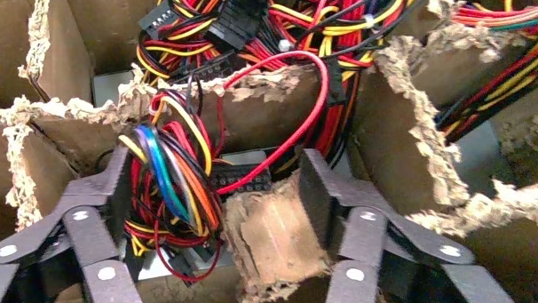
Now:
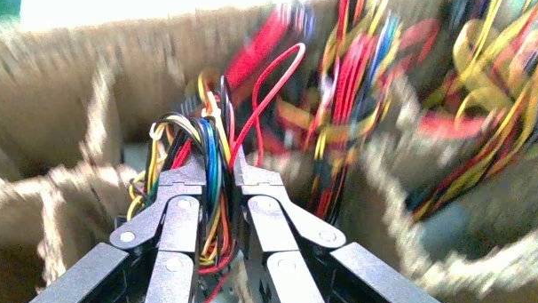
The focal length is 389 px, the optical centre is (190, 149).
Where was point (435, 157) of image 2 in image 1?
[476, 55]
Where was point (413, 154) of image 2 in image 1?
[447, 53]
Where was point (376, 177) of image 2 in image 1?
[399, 85]
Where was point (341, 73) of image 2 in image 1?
out of view
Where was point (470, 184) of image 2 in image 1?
[516, 90]
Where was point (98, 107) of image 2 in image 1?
[39, 18]
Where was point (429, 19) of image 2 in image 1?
out of view
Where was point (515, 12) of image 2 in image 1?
out of view
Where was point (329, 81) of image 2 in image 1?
out of view
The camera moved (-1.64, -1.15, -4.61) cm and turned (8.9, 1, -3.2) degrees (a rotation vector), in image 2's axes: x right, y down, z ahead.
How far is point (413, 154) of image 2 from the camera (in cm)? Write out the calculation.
Same point in image 1: (447, 53)
Lens distortion: small
Corrected for the turn = (447, 53) rotated by (-8.9, -1, 3.2) degrees = (435, 130)
Disparity in y = 130 − 154 = -24 px
Pixels from centre = 130 − 149 = -19 px
Depth = (focal length × move down − pixels from centre × move ahead) ÷ disparity = (389 × (-1.15) − (-19) × (-4.61)) ÷ (-24) = (-447.35 − 87.59) ÷ (-24) = -534.94 ÷ (-24) = 22.3 cm
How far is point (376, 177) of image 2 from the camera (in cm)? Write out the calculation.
Same point in image 1: (399, 85)
Lens distortion: small
Corrected for the turn = (399, 85) rotated by (-8.9, -1, 3.2) degrees = (390, 158)
Disparity in y = 158 − 177 = -19 px
Pixels from centre = 158 − 149 = 9 px
Depth = (focal length × move down − pixels from centre × move ahead) ÷ disparity = (389 × (-1.15) − 9 × (-4.61)) ÷ (-19) = (-447.35 − (-41.49)) ÷ (-19) = -405.86 ÷ (-19) = 21.4 cm
